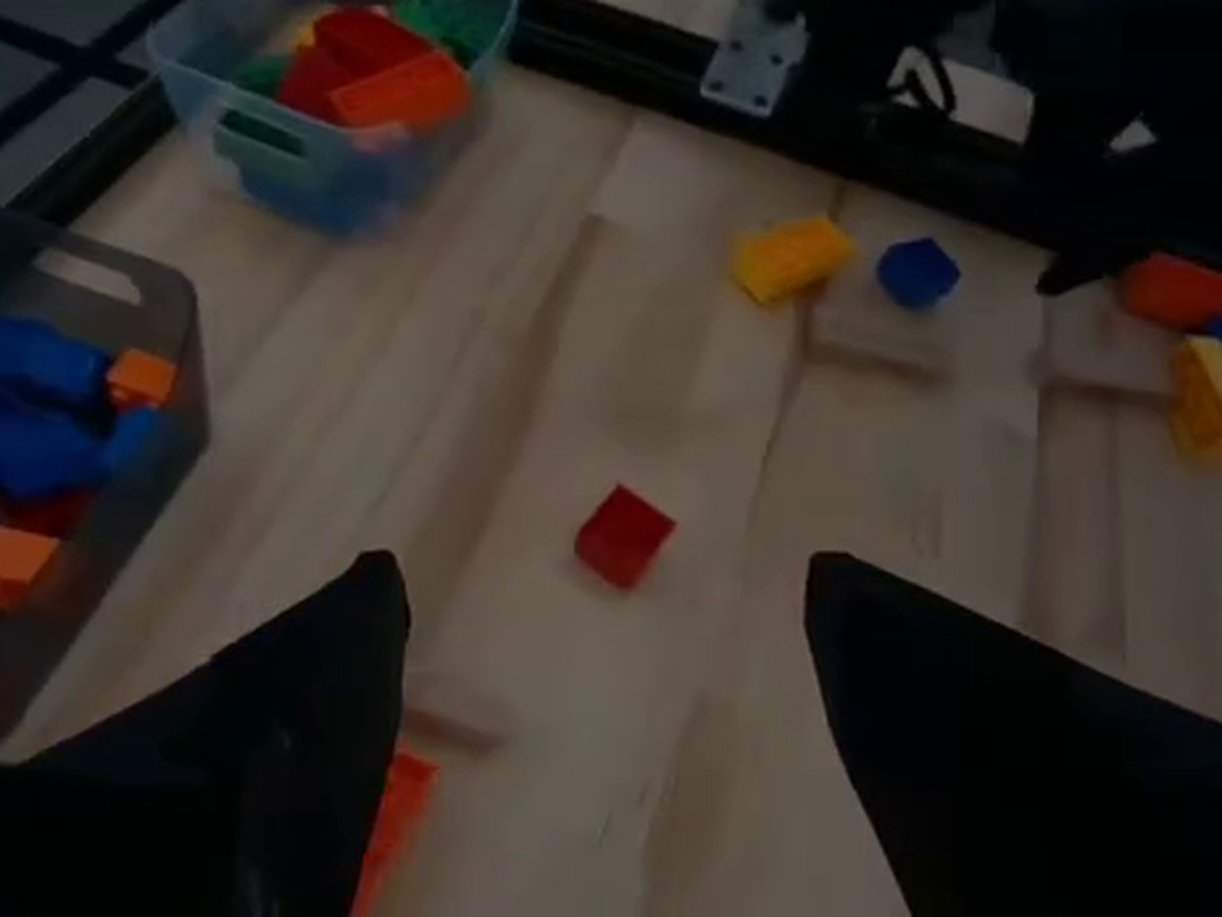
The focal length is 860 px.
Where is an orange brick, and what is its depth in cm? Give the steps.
Pixel: (1178, 293)
Edge pixels: (1176, 329), (1197, 266)
Apparent size = sqrt((1197 - 1176)**2 + (329 - 266)**2) = 66 px
True size ~ 4.1 cm
Depth = focal length * true size / apparent size = 860 * 4.1 / 66 = 53.4 cm
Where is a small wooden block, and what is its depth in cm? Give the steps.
Pixel: (791, 256)
Edge pixels: (736, 281), (844, 232)
Apparent size = sqrt((844 - 736)**2 + (281 - 232)**2) = 119 px
True size ~ 7.0 cm
Depth = focal length * true size / apparent size = 860 * 7.0 / 119 = 50.6 cm
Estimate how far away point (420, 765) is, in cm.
30.8
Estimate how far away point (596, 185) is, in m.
0.526
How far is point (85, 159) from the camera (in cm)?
46.5
